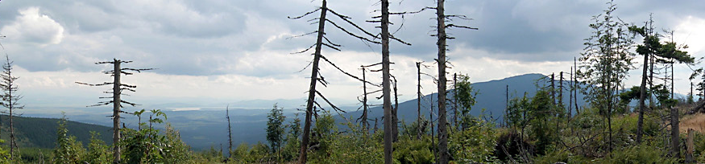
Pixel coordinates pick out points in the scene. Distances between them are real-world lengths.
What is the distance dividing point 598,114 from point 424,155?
1120 cm

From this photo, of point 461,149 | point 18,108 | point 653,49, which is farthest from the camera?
point 18,108

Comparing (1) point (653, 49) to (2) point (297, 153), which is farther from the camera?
(2) point (297, 153)

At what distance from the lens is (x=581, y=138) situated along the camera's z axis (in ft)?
60.6

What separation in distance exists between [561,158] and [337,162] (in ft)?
20.7

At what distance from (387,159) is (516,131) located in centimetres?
917

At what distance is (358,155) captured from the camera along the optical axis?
15208 millimetres

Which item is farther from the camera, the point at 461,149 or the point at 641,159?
the point at 461,149

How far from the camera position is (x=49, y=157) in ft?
61.6

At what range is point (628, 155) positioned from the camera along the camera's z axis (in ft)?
32.1

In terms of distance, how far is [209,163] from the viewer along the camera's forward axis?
944 inches

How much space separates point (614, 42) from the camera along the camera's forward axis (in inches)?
888

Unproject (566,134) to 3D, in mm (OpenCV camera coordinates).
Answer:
(8114, 2158, 20969)

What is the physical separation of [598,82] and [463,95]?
11.4m

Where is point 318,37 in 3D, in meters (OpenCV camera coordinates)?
(-1.41, -1.65, 17.53)

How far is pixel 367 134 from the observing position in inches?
660

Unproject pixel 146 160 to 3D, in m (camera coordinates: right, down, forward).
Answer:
(-3.53, 1.34, 7.34)

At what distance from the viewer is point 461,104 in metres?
31.7

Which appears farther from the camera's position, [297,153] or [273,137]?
[273,137]

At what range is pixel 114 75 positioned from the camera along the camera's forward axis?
15979 mm

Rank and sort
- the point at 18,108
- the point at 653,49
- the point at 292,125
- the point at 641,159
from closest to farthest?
the point at 641,159 → the point at 653,49 → the point at 18,108 → the point at 292,125

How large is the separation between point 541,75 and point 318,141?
45.6 feet

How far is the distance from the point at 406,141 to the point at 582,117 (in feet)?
28.8
